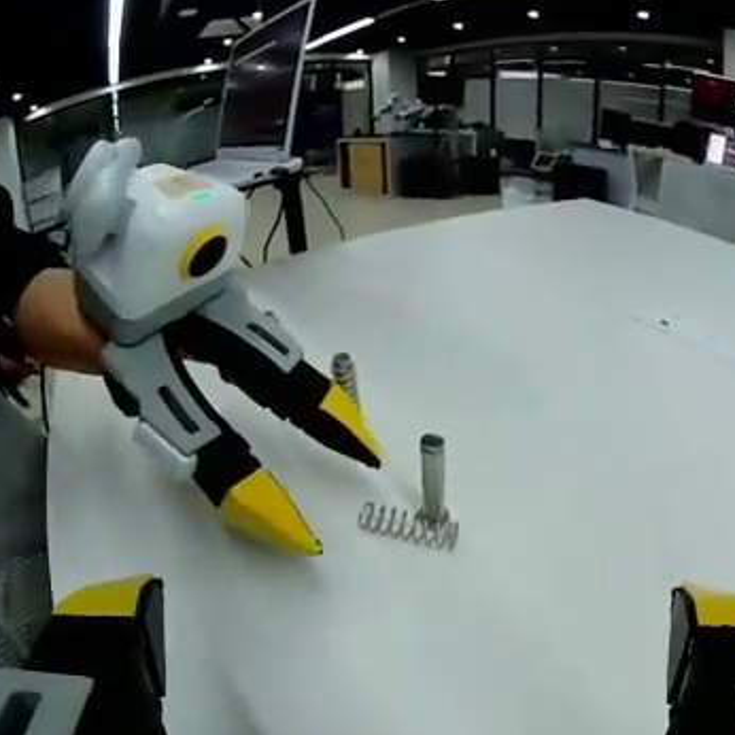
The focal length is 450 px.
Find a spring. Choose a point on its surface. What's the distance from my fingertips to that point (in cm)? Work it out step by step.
Where the fingertips would meet: at (421, 600), depth ~ 12.5 cm
Spring: at (379, 519), depth ~ 24.6 cm
Forward = object depth - fingertip depth = 24.6 - 12.5 = 12.1 cm
Right of the fingertips ~ -2.0 cm
Down from the fingertips ~ 0.8 cm
Distance = sqrt(forward**2 + right**2 + down**2) = sqrt(12.1**2 + (-2.0)**2 + 0.8**2) = 12.3 cm
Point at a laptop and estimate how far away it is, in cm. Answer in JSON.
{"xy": [255, 126], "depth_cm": 56.4}
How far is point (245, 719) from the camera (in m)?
0.148
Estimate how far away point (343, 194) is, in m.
4.901
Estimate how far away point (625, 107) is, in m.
4.148
